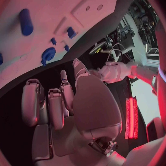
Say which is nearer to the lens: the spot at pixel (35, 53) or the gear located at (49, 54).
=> spot at pixel (35, 53)
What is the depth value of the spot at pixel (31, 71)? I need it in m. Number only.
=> 0.183
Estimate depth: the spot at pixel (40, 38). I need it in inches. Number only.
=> 3.7
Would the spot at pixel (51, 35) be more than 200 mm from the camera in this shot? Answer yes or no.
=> no
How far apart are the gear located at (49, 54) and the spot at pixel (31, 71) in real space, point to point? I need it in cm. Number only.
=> 12.3
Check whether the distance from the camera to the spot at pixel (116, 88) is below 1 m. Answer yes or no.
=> no
